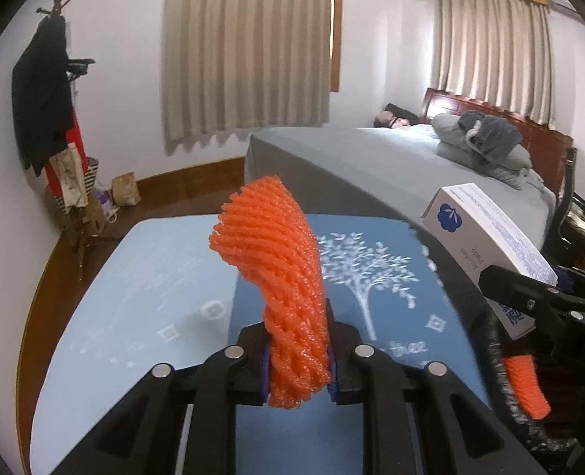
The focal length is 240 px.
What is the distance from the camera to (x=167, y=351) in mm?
229

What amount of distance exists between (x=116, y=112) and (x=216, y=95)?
0.848 m

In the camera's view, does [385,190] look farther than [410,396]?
Yes

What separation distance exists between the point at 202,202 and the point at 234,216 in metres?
1.765

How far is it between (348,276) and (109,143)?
2.070 metres

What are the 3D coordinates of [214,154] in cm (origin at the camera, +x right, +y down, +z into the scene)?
(-68.7, -73.4, 196.7)

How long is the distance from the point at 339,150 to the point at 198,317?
1.061 metres

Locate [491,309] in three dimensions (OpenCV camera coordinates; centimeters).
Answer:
(28.6, 10.2, 24.8)

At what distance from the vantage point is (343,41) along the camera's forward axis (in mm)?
1884

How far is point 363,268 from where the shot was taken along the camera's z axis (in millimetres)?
357

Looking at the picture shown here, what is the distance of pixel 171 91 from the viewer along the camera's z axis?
4.742 ft

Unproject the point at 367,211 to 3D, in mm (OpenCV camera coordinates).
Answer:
(257, -88, 793)

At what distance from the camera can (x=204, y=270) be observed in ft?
1.137

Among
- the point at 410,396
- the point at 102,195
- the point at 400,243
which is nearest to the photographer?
the point at 410,396

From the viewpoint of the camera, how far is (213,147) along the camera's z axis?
1924 mm

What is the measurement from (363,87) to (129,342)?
9.729 feet

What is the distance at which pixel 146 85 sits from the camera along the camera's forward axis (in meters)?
1.348

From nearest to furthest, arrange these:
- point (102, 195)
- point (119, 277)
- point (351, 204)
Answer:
point (119, 277) < point (351, 204) < point (102, 195)

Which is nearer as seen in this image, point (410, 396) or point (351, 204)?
point (410, 396)

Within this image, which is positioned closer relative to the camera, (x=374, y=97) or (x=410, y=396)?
(x=410, y=396)

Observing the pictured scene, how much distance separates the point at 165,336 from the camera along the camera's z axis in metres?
0.246

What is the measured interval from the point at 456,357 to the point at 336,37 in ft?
8.992

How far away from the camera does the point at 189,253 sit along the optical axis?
0.378 metres
